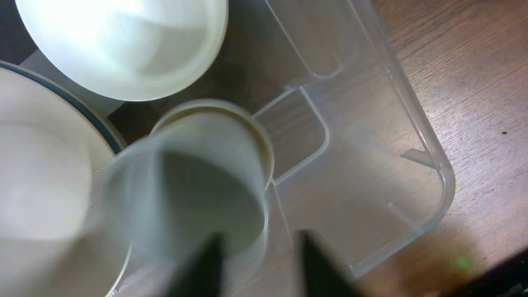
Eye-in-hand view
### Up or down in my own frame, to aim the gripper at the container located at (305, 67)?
up

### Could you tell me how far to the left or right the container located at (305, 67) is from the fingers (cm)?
3.8cm right

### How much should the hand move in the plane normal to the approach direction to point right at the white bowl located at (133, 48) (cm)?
9.9cm left, 5.2cm up

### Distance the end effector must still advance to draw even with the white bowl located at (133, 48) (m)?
0.143m

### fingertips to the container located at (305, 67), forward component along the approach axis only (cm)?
18.6cm

